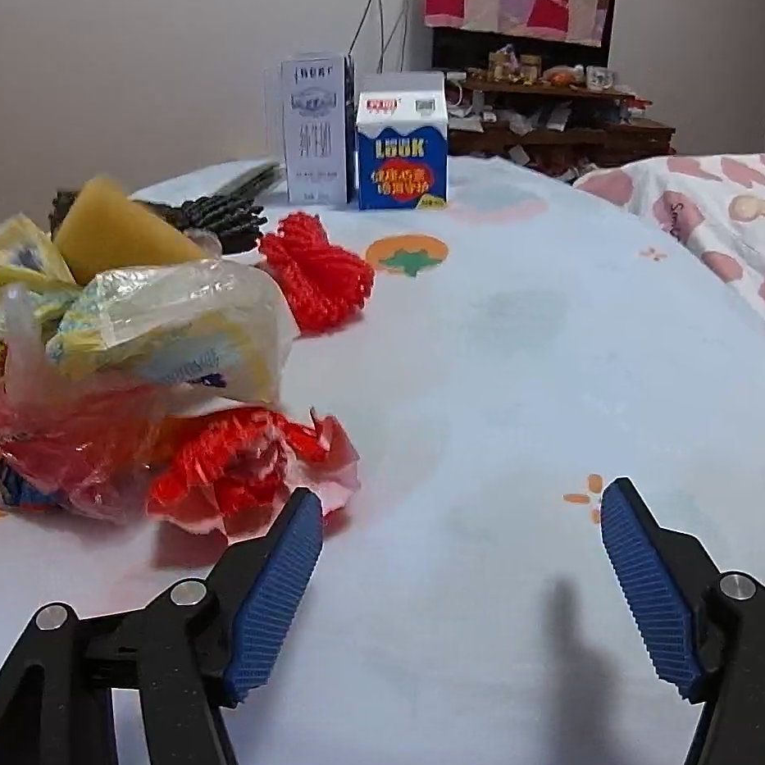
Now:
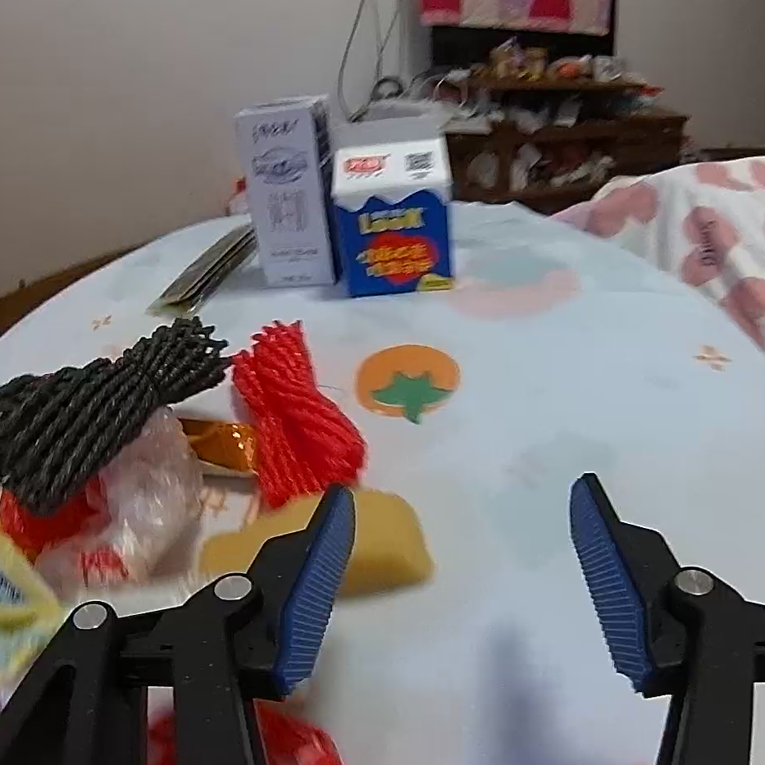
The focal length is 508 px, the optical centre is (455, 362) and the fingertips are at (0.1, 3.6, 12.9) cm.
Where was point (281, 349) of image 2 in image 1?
[305, 225]
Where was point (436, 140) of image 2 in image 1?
[440, 91]
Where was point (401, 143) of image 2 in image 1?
[412, 91]
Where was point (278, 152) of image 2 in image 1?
[313, 91]
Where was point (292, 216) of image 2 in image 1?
[318, 143]
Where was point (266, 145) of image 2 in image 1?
[304, 85]
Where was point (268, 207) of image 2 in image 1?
[299, 135]
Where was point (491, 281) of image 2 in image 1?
[476, 205]
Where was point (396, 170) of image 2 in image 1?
[407, 109]
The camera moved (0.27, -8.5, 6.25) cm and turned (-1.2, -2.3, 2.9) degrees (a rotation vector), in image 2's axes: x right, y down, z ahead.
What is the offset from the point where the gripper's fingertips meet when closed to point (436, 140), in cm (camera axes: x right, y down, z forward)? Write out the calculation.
Same point in image 1: (440, 91)
Lens distortion: too large to triangulate
Depth ≈ 31.0 cm
Right of the camera ≈ -1.3 cm
Down from the camera ≈ -14.5 cm
From the fingertips = (right, down, depth) - fingertips = (-1.3, -14.5, 31.0) - (0.1, 3.6, 12.9) = (-1.4, -18.1, 18.1) cm
Between the fingers? no
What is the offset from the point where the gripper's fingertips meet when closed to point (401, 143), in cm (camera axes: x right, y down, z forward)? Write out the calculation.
Same point in image 1: (412, 91)
Lens distortion: too large to triangulate
Depth ≈ 30.8 cm
Right of the camera ≈ -3.6 cm
Down from the camera ≈ -14.3 cm
From the fingertips = (right, down, depth) - fingertips = (-3.6, -14.3, 30.8) - (0.1, 3.6, 12.9) = (-3.7, -17.9, 17.9) cm
Between the fingers? no
